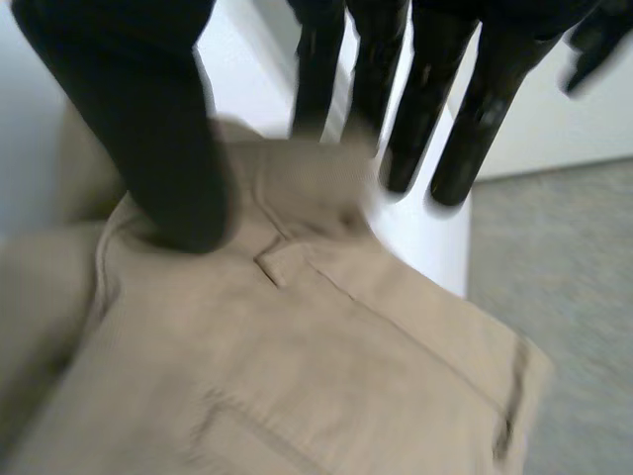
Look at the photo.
Input: i need the depth for pixel (405, 218)
Report lengths in millimetres. Roughly is fine.
Output: Approx. 589 mm.
Input: i need the depth for pixel (517, 185)
Report lengths in millimetres. Roughly is fine.
Output: Approx. 824 mm.
Input: i need the depth for pixel (598, 293)
Report lengths in millimetres. Roughly is fine.
Output: Approx. 623 mm.
Input: i need the depth for pixel (545, 426)
Report lengths in millimetres. Roughly is fine.
Output: Approx. 557 mm.
Input: i need the depth for pixel (566, 68)
Report lengths in millimetres. Roughly is fine.
Output: Approx. 633 mm.
Input: i need the depth for pixel (523, 245)
Report lengths in millimetres. Roughly is fine.
Output: Approx. 737 mm.
